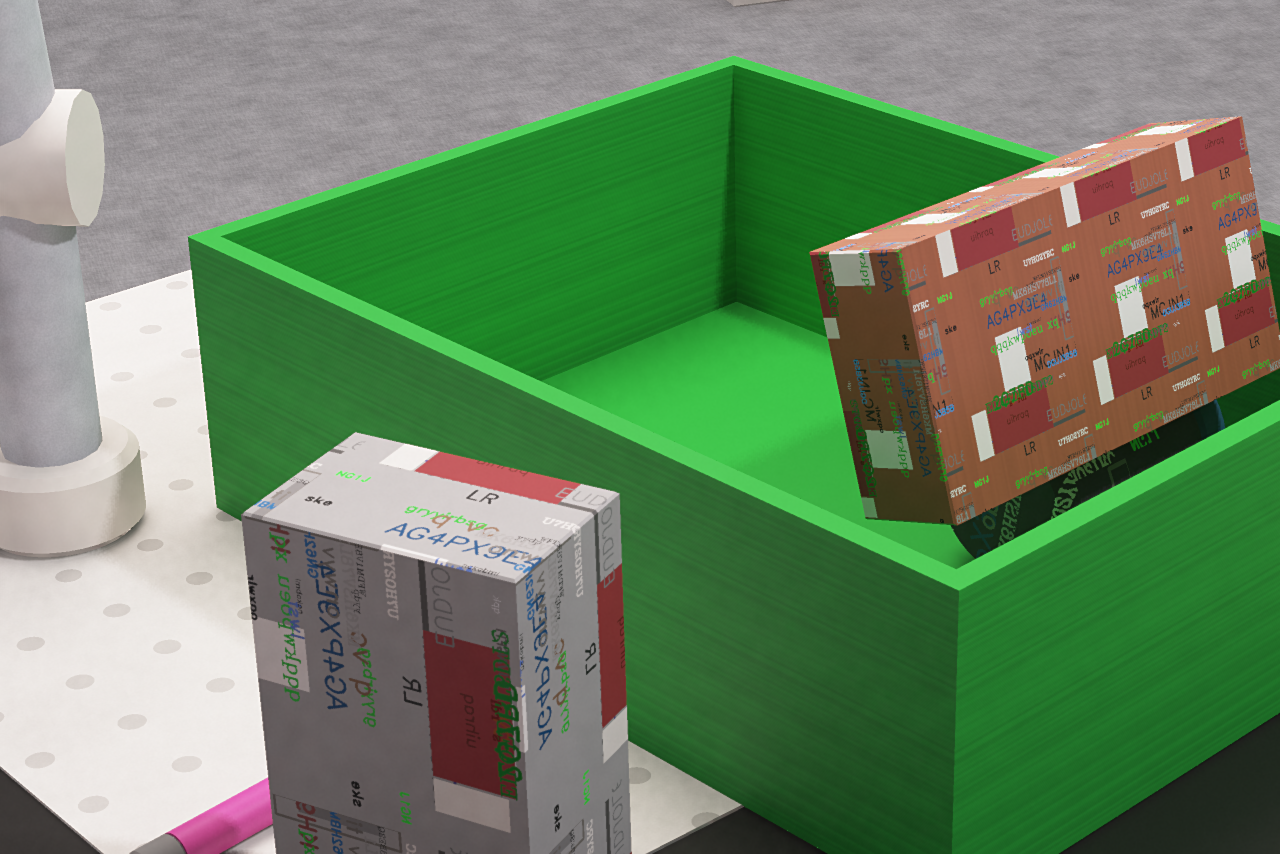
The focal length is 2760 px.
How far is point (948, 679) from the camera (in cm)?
83.3
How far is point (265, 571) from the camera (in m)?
0.80
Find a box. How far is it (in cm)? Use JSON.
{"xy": [1047, 318], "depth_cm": 95.3}
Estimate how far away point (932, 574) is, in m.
0.83
